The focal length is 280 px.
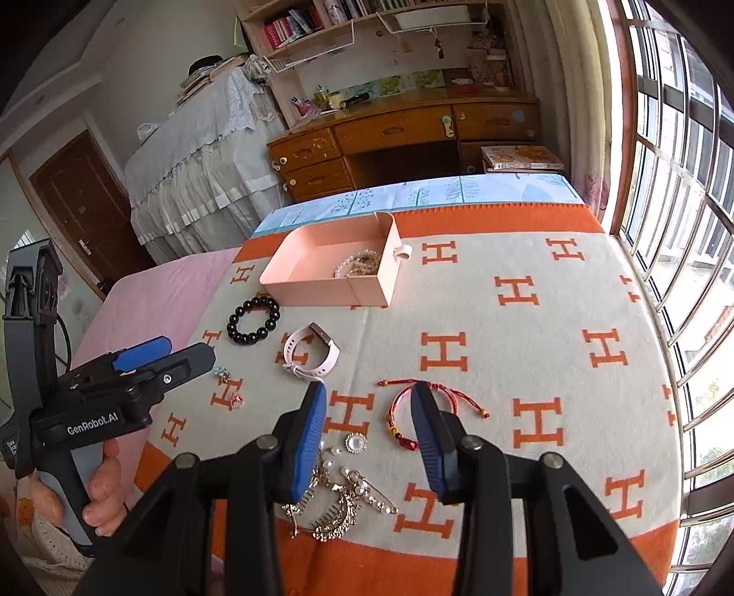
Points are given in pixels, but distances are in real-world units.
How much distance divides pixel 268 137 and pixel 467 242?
1338 millimetres

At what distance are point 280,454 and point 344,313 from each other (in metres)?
0.27

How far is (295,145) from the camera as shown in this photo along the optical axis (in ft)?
3.47

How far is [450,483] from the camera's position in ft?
0.21

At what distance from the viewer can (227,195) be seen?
1.24 meters

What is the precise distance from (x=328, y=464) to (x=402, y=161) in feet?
4.75

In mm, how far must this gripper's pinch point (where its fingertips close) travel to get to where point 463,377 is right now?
145

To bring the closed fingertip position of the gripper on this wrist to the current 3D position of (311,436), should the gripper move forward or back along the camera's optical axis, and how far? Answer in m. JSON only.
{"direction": "back", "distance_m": 0.041}

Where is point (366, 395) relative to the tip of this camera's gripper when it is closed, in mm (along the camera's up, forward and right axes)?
(-40, 132, -2)

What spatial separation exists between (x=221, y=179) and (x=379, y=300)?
1332 mm

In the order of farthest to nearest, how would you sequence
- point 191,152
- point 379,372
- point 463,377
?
1. point 191,152
2. point 379,372
3. point 463,377

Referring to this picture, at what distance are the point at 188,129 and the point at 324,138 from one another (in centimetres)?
91.0

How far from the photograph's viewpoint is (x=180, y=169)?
1215 mm

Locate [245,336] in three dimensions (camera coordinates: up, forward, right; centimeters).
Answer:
(-2.7, 35.4, -16.5)

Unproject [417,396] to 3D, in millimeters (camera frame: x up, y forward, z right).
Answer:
(-31, 106, 19)

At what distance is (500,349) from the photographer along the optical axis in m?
0.25

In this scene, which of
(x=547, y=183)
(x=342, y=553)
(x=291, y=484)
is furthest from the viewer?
(x=547, y=183)

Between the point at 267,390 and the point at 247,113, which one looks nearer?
the point at 267,390

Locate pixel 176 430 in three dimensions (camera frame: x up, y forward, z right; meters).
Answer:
(-0.159, 0.300, -0.266)

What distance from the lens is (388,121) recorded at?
905mm

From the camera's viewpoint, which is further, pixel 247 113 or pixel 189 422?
pixel 247 113

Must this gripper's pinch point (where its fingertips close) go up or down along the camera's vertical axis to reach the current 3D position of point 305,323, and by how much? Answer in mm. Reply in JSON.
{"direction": "up", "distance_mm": 27}

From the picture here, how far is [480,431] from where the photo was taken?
207mm

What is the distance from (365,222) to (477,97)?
84.2cm

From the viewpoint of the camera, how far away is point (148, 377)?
11.0 cm

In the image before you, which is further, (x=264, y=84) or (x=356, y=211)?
(x=264, y=84)

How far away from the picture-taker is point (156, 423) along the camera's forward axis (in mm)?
320
